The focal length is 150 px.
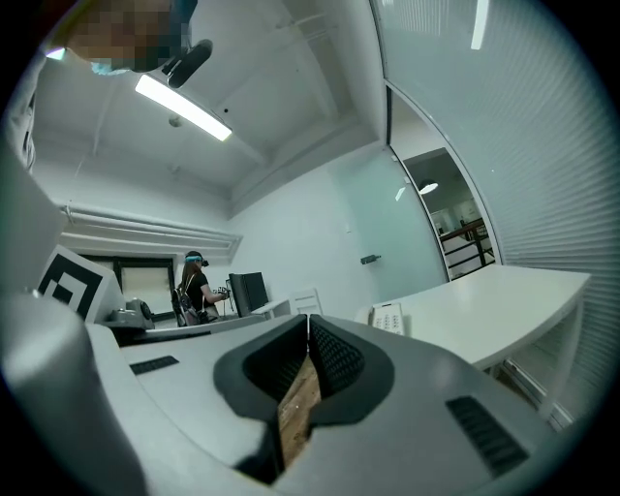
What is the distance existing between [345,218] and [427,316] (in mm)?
1469

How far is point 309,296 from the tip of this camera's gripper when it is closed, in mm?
1883

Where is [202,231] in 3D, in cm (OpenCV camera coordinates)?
(-163.7, -20.9, 191.2)

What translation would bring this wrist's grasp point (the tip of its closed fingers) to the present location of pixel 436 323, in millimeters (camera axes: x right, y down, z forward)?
(422, 206, 252)

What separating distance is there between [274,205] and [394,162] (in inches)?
72.02

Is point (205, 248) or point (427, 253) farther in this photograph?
point (205, 248)

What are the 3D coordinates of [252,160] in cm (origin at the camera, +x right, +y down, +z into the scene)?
(-114.1, -164.6, 249.8)

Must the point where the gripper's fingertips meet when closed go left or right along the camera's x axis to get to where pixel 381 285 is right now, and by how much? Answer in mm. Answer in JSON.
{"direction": "right", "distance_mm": 800}

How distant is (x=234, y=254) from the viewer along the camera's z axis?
8.515 feet

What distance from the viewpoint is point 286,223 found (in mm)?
2139

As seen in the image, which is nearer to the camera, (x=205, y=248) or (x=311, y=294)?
(x=311, y=294)

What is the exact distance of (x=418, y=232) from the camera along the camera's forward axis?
54.74 inches

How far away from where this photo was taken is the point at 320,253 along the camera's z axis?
1.886 meters

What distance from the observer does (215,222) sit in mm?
2543

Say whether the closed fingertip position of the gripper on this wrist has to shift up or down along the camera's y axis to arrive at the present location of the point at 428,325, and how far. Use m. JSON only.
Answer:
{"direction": "down", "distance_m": 0.215}

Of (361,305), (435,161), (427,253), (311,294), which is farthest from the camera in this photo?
(435,161)

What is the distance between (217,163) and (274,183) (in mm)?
1208

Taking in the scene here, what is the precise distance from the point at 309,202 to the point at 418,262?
1.547 m

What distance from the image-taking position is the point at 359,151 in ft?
5.761

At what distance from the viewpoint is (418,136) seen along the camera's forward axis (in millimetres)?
1550

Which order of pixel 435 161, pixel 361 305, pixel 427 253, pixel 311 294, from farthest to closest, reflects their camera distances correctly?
pixel 435 161 → pixel 311 294 → pixel 361 305 → pixel 427 253

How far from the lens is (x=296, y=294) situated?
1.956 m

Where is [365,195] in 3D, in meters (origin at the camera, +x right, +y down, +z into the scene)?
(0.666, -0.605, 1.666)

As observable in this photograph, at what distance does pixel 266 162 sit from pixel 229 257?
77.35 inches

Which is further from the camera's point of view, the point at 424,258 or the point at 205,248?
the point at 205,248

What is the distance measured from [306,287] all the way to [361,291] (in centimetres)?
72.8

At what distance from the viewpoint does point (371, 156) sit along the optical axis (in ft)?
5.427
